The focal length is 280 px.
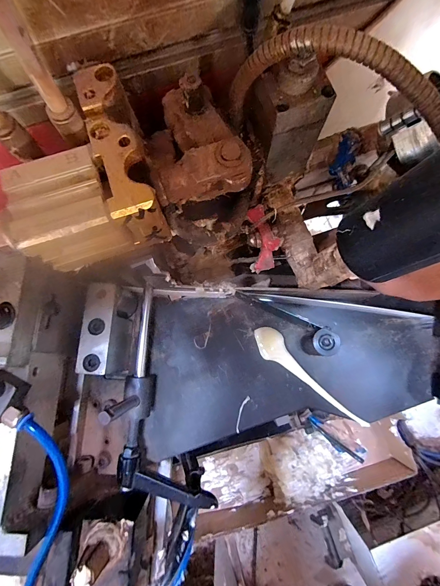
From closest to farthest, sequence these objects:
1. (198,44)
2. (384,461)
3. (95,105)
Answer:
1. (95,105)
2. (198,44)
3. (384,461)

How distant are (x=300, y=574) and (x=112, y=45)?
773 millimetres

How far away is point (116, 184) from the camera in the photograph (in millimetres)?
136

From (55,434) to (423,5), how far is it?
1.441 feet

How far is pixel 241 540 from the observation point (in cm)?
52.2

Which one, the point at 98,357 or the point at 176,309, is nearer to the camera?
the point at 98,357

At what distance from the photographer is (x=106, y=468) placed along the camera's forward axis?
26.4cm

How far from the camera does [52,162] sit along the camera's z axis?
0.139 meters

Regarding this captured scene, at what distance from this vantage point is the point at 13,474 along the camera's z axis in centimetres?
18.5

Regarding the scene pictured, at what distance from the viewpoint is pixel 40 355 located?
20.6 centimetres

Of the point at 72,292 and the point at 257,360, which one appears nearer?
the point at 72,292

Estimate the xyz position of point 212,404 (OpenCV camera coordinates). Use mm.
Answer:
(-7, 112, 283)

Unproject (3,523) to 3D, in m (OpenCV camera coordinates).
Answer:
(-0.136, 0.144, 0.175)

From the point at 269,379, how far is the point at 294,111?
232mm

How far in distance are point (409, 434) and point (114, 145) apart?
0.676 meters

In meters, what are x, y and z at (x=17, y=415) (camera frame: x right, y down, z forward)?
(-0.128, 0.078, 0.177)

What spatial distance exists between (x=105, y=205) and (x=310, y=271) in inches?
5.54

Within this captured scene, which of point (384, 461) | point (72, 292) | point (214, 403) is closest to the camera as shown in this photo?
point (72, 292)

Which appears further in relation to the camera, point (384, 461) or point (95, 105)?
point (384, 461)

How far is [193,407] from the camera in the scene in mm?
282

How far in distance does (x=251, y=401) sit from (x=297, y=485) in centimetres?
29.0

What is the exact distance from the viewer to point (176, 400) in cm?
28.4

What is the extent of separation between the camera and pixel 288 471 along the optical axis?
18.18 inches
